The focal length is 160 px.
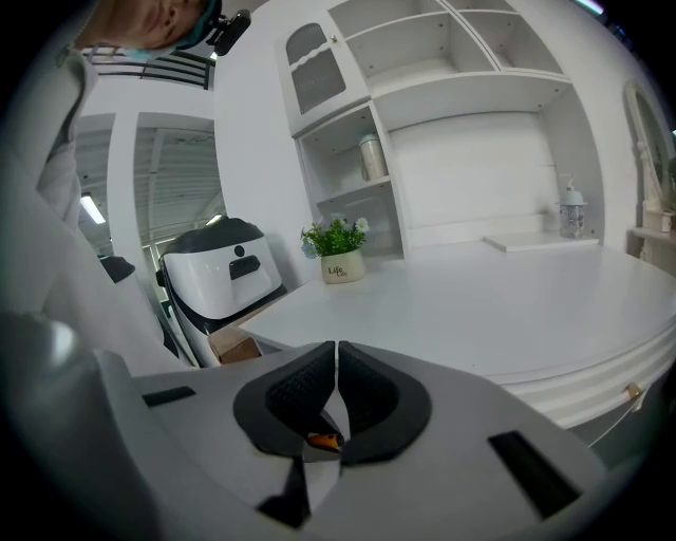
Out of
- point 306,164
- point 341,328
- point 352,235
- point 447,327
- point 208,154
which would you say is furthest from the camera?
point 208,154

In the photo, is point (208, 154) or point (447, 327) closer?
point (447, 327)

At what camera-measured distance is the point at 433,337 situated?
160mm

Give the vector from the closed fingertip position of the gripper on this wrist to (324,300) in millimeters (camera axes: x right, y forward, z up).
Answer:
(-25, 230, -19)

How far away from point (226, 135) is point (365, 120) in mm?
1346

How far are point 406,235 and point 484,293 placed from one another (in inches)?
10.20

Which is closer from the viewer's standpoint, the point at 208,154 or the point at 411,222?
the point at 411,222

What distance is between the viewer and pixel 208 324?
51.7 centimetres

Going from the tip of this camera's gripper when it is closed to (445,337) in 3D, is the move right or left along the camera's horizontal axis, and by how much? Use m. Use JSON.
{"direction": "right", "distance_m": 0.127}

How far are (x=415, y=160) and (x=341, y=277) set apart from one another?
53.8 centimetres

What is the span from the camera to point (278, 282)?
2.750 feet

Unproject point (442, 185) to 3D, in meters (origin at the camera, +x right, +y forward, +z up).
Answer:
(0.387, 0.505, 0.310)

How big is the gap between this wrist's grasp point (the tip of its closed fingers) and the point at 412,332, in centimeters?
12.4

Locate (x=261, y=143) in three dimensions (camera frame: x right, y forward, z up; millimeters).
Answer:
(-502, 811, 796)

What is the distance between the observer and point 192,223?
11.775ft

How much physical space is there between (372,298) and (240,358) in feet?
1.280

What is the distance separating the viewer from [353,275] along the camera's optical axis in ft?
1.328

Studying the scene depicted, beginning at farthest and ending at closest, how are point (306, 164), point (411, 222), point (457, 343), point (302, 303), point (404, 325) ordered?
point (411, 222) → point (306, 164) → point (302, 303) → point (404, 325) → point (457, 343)

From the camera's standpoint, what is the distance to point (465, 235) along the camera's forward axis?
51.4 centimetres

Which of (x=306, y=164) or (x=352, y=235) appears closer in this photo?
(x=352, y=235)

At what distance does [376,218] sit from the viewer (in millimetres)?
658

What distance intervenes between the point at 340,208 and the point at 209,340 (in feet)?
2.216

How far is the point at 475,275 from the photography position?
26.3 cm

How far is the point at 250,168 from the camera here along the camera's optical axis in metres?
0.921

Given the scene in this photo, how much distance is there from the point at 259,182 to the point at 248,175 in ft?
0.467

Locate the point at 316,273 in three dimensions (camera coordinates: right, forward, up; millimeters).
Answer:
(-137, 927, -35)

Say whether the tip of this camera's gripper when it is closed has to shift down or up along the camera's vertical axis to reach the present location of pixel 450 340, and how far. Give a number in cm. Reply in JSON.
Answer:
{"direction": "down", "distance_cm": 2.8}
